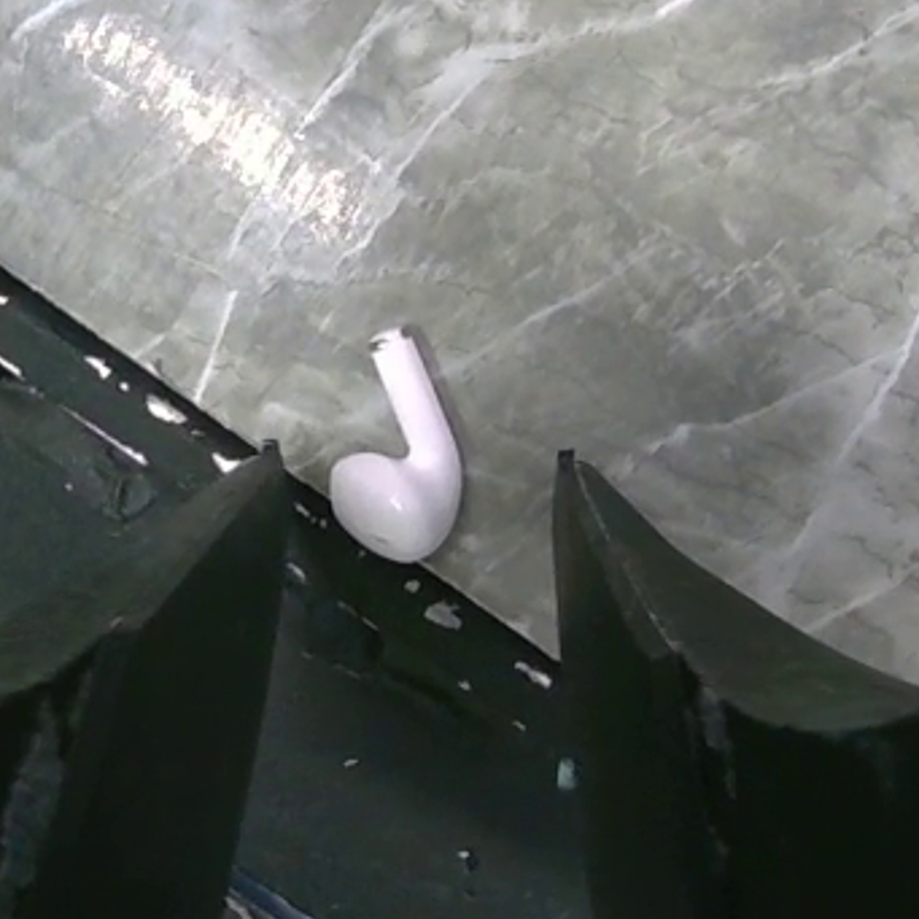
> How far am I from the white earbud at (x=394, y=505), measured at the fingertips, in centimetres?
0.4 centimetres
